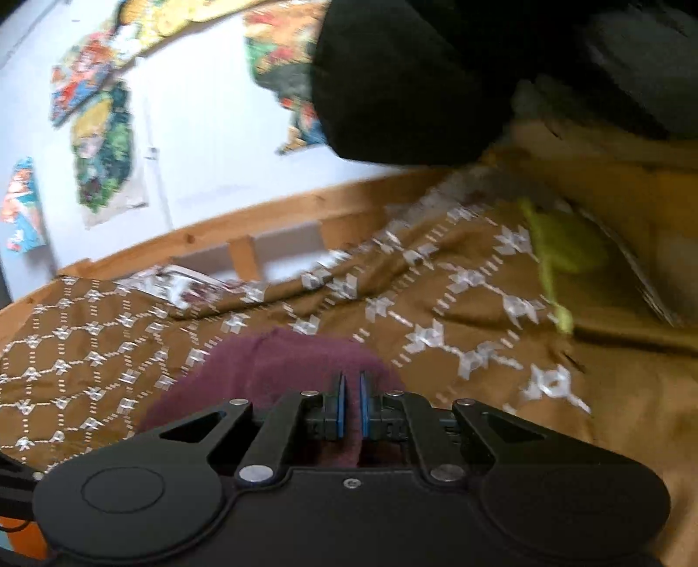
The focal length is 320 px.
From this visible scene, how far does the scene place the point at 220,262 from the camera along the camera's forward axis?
0.645 metres

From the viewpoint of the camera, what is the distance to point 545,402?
14.4 cm

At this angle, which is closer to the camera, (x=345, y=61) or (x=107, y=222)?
(x=345, y=61)

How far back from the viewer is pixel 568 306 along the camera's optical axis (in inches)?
8.07

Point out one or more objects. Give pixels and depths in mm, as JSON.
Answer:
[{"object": "yellow-green cloth", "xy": [562, 244], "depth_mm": 274}, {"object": "brown bedspread", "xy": [436, 305], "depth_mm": 299}]

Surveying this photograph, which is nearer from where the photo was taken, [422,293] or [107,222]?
[422,293]

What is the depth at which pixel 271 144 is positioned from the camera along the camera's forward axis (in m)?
0.595

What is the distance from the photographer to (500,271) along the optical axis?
283 millimetres

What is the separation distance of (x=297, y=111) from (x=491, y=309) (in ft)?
1.798

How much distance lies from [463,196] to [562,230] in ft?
0.502

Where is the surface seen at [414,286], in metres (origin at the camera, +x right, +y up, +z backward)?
(0.062, 0.015, -0.332)

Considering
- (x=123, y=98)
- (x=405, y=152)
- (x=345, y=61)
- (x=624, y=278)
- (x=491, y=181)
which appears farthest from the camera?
(x=123, y=98)

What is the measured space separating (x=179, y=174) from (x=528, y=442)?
777mm

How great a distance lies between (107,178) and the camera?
2.031ft

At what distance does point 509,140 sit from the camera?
514 mm

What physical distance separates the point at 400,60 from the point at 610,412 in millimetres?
315

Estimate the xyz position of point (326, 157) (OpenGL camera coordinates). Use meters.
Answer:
(-0.053, 0.284, -0.599)

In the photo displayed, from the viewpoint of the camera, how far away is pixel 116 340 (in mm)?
473
